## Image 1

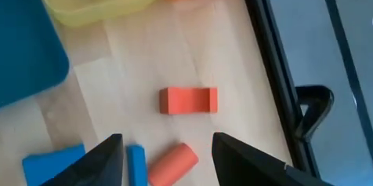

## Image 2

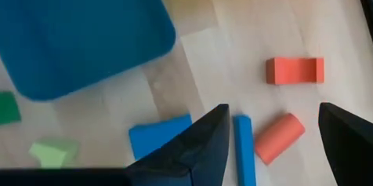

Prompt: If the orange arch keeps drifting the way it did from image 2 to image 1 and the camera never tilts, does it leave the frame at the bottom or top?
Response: bottom

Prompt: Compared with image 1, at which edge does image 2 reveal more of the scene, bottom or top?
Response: bottom

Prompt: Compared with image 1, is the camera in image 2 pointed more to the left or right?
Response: left

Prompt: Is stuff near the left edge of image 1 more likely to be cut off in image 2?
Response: no

